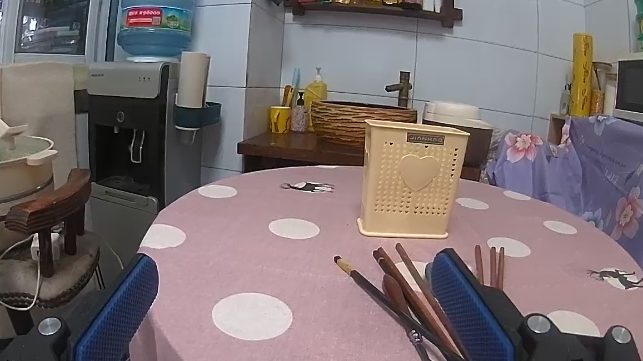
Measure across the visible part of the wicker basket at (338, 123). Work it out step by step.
Physical size ≈ 13.8 cm
Opposite edges: (361, 146), (365, 103)
Size in pixels = sqrt((365 - 361)^2 + (146 - 103)^2) = 43 px
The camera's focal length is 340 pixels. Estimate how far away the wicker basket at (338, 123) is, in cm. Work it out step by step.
Distance = focal length * physical size / size in pixels = 340 * 13.8 / 43 = 109.1 cm
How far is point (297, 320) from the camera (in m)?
0.274
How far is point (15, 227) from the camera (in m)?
0.359
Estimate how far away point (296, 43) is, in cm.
147.2
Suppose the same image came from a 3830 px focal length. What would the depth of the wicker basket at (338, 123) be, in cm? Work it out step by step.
Distance = focal length * physical size / size in pixels = 3830 * 13.8 / 43 = 1229.2 cm
